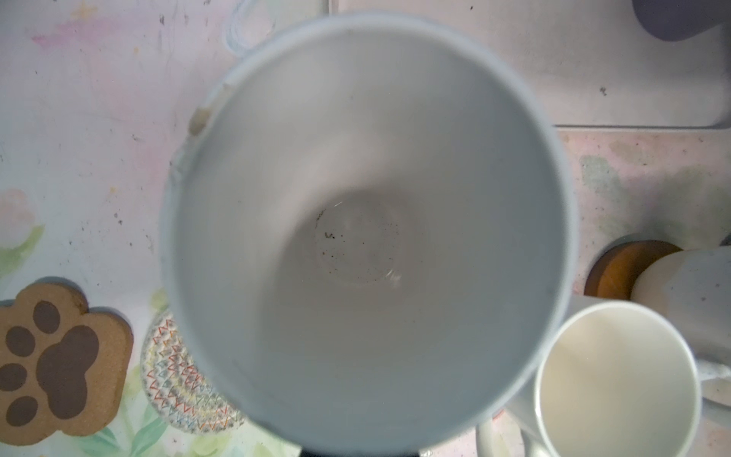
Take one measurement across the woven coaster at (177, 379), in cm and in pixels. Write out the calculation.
Actual size ≈ 9.1 cm
Opposite edges: (145, 336), (213, 433)
Size in the image = √((213 - 145)² + (433 - 336)²) = 118 px
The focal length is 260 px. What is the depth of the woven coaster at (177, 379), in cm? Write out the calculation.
Distance = focal length × actual size / size in the image = 260 × 9.1 / 118 = 20.1 cm
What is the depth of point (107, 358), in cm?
20.4
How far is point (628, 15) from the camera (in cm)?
24.5
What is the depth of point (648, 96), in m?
0.244
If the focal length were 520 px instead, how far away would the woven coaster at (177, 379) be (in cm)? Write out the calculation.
Distance = focal length × actual size / size in the image = 520 × 9.1 / 118 = 40.1 cm
